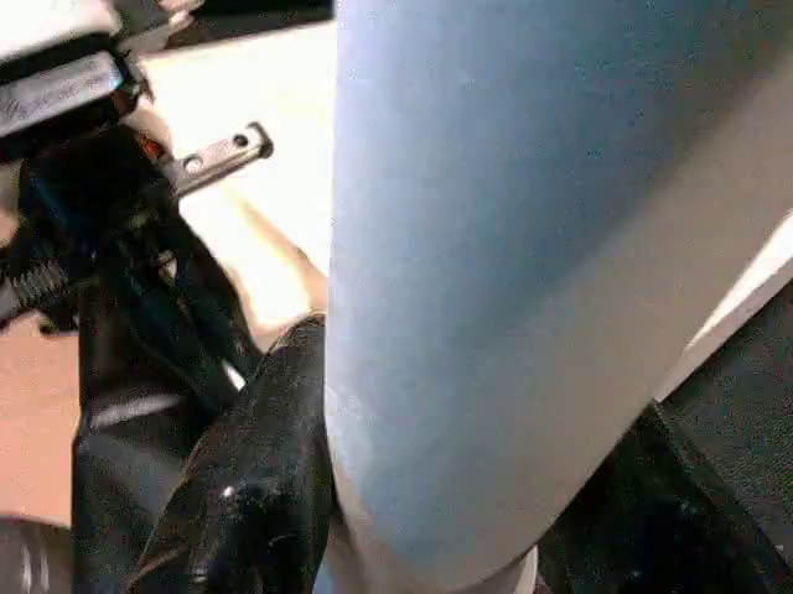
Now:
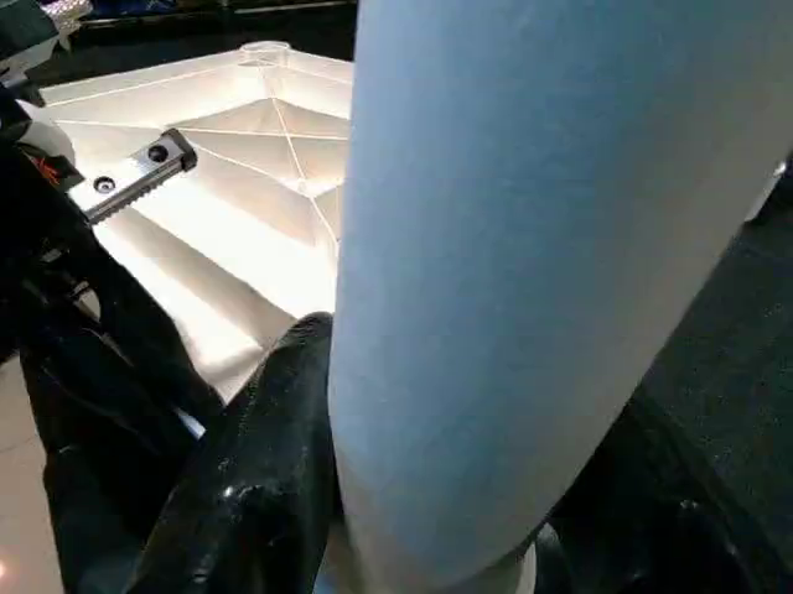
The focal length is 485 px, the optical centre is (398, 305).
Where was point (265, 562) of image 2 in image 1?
on the gripper
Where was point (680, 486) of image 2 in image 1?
on the gripper
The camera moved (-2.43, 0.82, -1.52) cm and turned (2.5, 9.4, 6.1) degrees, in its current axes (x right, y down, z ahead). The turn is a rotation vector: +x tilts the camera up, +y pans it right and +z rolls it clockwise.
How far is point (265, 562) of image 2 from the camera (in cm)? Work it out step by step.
Match in image 1: it moves with the camera, so can't triangulate
Depth by eye ≈ 6.1 cm
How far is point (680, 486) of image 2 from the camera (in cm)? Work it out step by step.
Match in image 1: it moves with the camera, so can't triangulate
Depth by eye ≈ 6.2 cm
